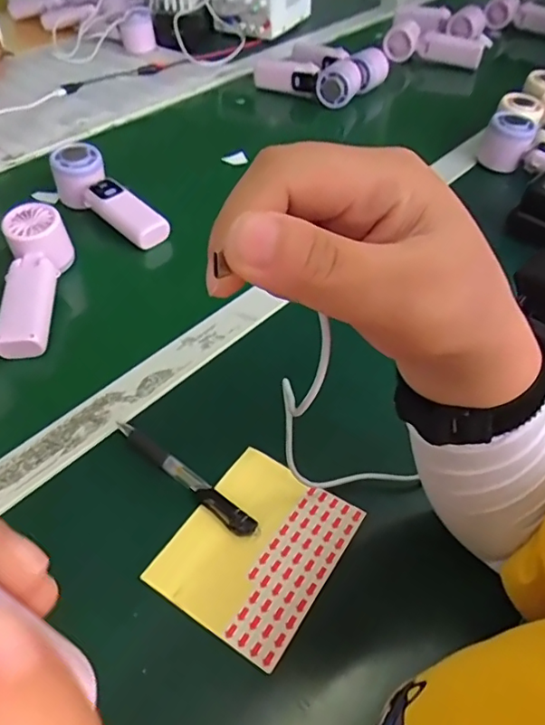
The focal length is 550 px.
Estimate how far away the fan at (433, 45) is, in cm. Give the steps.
Opposite edges: (383, 39), (483, 49)
Physical span across the line of sight: about 18.9 cm
Span in the image = sqrt((483 - 383)^2 + (49 - 39)^2) = 100 px
Depth = focal length * physical span / span in the image = 550 * 18.9 / 100 = 104.0 cm
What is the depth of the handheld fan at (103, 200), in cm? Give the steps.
Opposite edges: (55, 150), (150, 249)
Physical span across the line of sight: about 15.6 cm
Span in the image = sqrt((150 - 55)^2 + (249 - 150)^2) = 137 px
Depth = focal length * physical span / span in the image = 550 * 15.6 / 137 = 62.6 cm
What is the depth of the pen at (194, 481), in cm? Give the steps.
Opposite edges: (117, 424), (254, 533)
Physical span across the line of sight: about 12.6 cm
Span in the image = sqrt((254 - 117)^2 + (533 - 424)^2) = 175 px
Depth = focal length * physical span / span in the image = 550 * 12.6 / 175 = 39.6 cm
